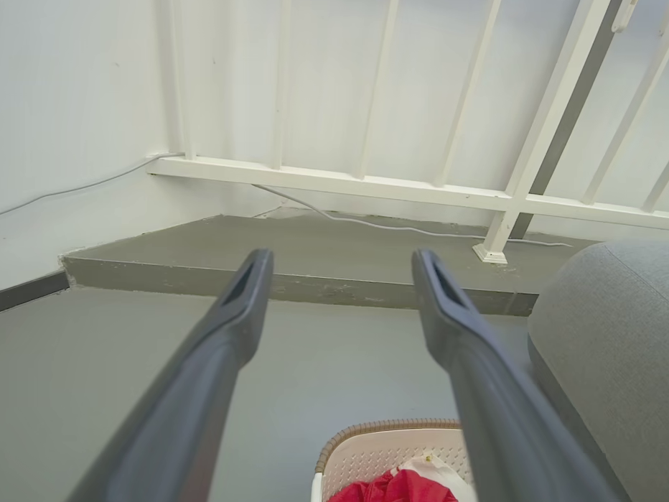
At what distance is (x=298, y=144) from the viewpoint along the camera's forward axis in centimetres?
99.1

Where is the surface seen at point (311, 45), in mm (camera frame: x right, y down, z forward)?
(-57, -512, 854)

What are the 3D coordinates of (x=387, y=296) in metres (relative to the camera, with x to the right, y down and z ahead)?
(0.121, 0.105, 0.813)

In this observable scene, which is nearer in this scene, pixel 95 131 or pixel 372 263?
pixel 95 131

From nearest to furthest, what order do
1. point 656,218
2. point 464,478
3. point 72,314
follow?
point 464,478, point 72,314, point 656,218

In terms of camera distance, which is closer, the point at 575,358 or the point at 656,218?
the point at 575,358

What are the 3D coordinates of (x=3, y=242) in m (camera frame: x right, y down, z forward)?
(-0.601, -0.015, 0.605)

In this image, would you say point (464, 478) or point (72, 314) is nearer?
point (464, 478)

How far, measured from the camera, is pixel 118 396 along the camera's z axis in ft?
1.822

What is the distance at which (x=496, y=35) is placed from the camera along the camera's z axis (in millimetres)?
849

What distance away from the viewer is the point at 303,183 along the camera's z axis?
0.792m

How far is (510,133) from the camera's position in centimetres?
100.2

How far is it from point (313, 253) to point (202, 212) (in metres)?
0.316

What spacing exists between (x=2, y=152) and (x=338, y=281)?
2.116 ft

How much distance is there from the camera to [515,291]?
836mm

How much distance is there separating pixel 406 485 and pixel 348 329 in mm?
333

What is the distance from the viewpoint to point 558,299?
0.603 metres

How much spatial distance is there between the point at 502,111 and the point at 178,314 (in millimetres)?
972

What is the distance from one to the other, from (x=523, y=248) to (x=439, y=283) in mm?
1075

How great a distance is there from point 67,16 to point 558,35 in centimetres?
105.0

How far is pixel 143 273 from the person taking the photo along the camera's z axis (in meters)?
0.737

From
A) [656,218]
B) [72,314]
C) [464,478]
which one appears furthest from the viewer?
[656,218]

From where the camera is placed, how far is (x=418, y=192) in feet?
2.692
